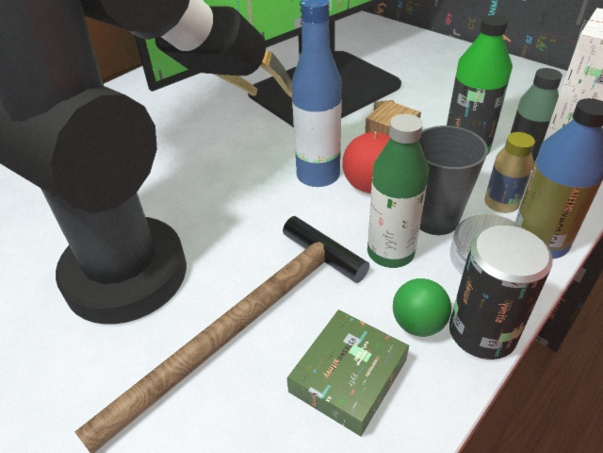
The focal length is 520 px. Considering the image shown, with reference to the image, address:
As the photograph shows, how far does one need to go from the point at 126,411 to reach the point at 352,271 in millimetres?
258

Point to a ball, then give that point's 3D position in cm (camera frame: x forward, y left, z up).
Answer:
(421, 307), at (48.3, -11.2, -7.5)

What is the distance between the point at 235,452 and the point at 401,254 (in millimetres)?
265

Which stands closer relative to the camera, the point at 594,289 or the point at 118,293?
the point at 118,293

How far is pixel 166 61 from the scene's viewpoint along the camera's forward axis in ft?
2.150

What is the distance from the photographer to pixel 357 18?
3.533 feet

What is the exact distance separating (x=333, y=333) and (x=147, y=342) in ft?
0.624

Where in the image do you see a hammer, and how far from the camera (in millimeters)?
(223, 330), 506 millimeters

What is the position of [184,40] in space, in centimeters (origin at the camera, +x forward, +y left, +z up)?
(50.8, 11.5, 18.2)

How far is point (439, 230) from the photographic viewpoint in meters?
0.613

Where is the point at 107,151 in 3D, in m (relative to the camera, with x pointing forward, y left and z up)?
(0.430, 0.160, 0.062)

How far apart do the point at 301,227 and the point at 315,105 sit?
0.473ft

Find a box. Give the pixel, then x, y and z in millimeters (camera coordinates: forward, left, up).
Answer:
(348, 371), at (465, -42, -130)

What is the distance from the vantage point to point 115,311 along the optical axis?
52.7cm

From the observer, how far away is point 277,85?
2.856 ft

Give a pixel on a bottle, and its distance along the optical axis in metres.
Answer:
(511, 174), 0.603 metres

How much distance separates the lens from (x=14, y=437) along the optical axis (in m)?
0.461

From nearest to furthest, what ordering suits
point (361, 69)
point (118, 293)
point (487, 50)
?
point (118, 293), point (487, 50), point (361, 69)

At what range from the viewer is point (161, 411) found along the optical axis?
473 millimetres

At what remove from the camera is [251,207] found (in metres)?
0.669

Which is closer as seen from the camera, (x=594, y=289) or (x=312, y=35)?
(x=312, y=35)
